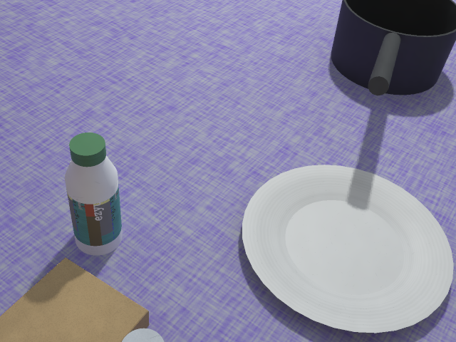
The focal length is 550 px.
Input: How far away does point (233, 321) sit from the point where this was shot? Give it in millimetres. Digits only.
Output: 497
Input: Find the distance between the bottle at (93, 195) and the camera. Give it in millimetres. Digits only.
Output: 478
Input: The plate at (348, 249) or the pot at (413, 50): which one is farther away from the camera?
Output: pot
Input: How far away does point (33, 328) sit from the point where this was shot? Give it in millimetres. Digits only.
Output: 449
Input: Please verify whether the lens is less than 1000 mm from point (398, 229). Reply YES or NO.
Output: YES.
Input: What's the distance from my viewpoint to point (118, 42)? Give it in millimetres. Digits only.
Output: 817
